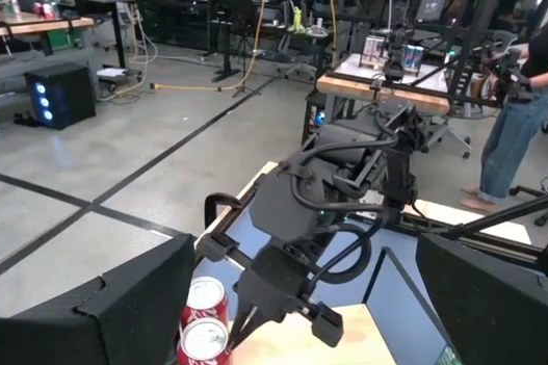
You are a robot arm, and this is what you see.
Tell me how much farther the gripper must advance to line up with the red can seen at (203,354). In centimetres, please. 19.4 centimetres
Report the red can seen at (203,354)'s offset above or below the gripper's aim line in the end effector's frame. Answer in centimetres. down 24.5 centimetres
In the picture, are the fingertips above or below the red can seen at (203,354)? above
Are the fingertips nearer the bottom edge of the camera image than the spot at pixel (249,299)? no
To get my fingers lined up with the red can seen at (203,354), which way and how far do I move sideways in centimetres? left 9.1 centimetres
